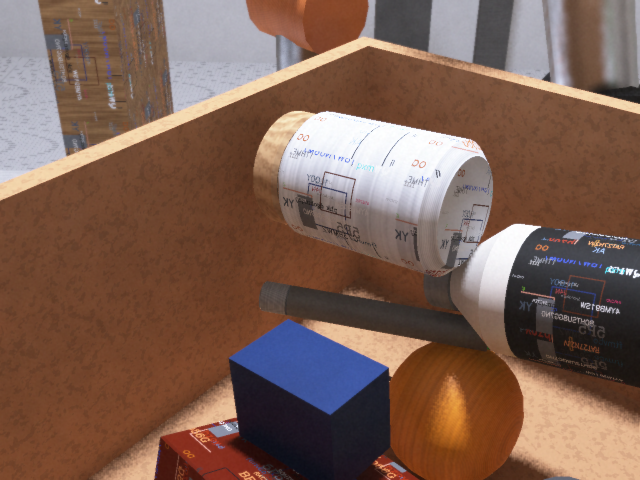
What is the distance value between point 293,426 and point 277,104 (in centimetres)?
19.5

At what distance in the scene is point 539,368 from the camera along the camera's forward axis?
47.6cm

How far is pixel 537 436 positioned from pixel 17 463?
0.266 meters

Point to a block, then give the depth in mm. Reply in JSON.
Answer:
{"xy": [312, 402], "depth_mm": 273}

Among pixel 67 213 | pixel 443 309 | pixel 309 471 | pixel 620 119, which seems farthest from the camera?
pixel 443 309

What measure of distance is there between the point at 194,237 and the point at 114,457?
0.405ft

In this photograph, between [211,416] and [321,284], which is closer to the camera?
[211,416]

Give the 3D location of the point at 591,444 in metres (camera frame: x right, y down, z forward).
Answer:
(0.146, 0.110, 0.424)

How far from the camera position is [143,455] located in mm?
416

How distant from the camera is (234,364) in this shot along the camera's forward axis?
0.297m

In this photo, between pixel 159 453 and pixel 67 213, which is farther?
pixel 67 213

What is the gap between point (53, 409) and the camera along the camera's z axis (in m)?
0.367

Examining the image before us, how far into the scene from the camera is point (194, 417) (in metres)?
0.440

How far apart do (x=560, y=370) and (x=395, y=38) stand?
4.576 ft

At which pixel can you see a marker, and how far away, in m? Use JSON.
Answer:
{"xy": [370, 315], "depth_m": 0.384}

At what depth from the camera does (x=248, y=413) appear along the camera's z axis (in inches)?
11.98

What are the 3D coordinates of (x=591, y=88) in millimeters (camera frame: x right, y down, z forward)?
(173, -96, 502)

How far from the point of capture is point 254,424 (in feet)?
0.999

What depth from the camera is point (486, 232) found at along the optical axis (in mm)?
471
